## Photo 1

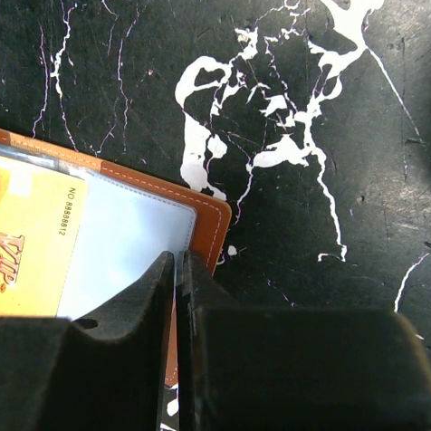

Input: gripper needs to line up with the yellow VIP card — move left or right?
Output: left
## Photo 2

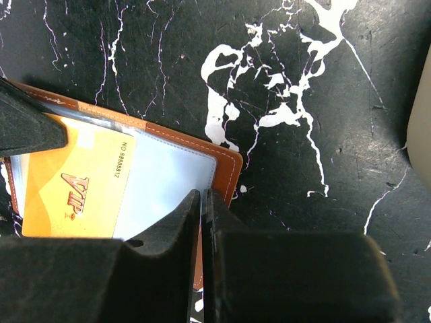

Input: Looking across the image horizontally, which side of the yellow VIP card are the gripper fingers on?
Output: right
